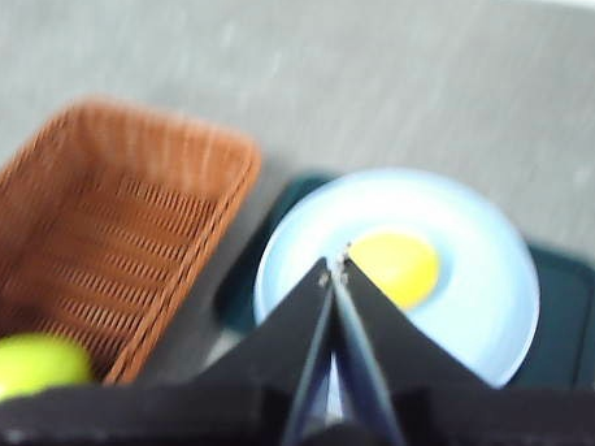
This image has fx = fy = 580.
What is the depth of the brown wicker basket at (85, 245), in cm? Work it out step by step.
Actual span ≈ 19.3 cm
Opposite edges: (18, 330), (150, 111)
Span in pixels = √((150 - 18)² + (330 - 111)²) = 256 px
Distance = focal length × actual span / span in pixels = 580 × 19.3 / 256 = 43.7 cm
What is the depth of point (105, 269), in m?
0.457
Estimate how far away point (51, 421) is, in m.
0.054
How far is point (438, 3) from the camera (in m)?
0.707
